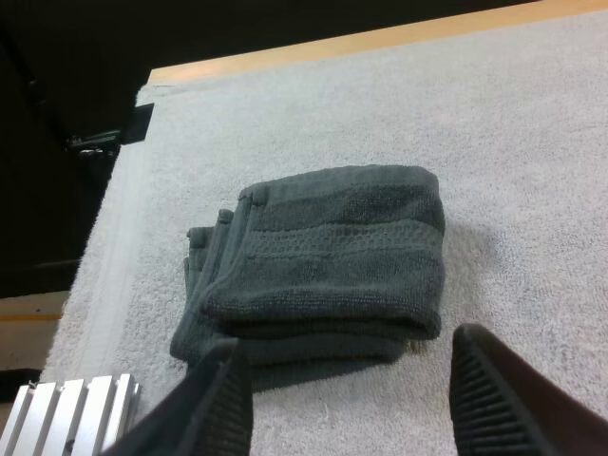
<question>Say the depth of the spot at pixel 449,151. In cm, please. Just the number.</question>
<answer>50.7</answer>
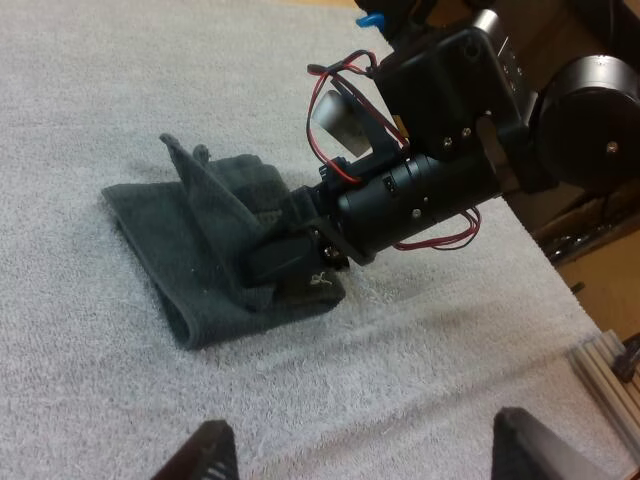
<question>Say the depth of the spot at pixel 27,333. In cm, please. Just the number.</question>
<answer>35.5</answer>
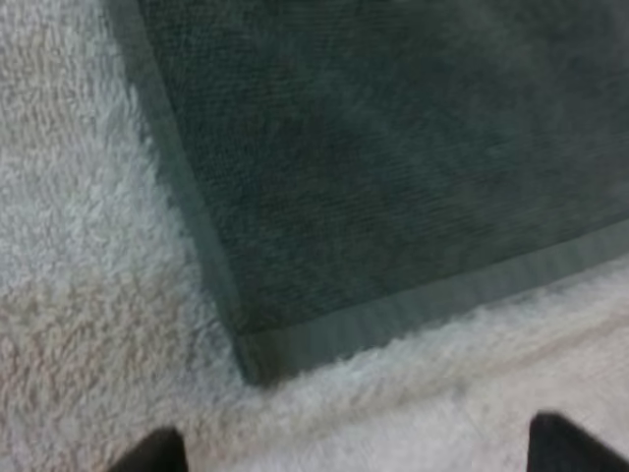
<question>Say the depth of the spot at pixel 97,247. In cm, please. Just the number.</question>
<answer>15.9</answer>
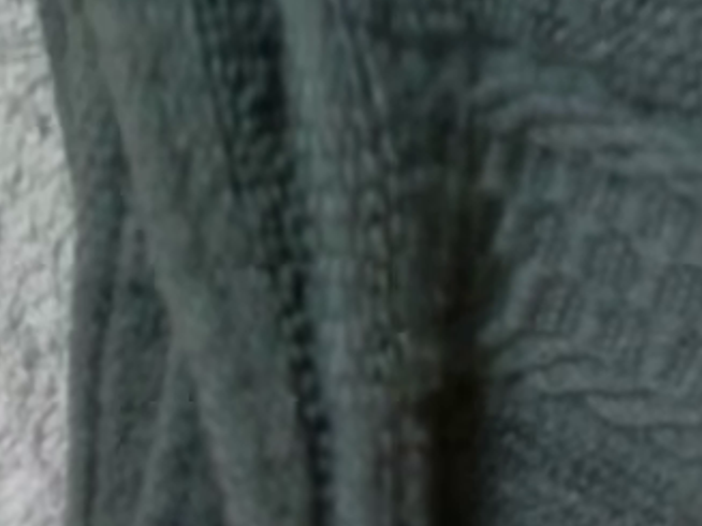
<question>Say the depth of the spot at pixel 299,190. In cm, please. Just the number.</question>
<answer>10.5</answer>
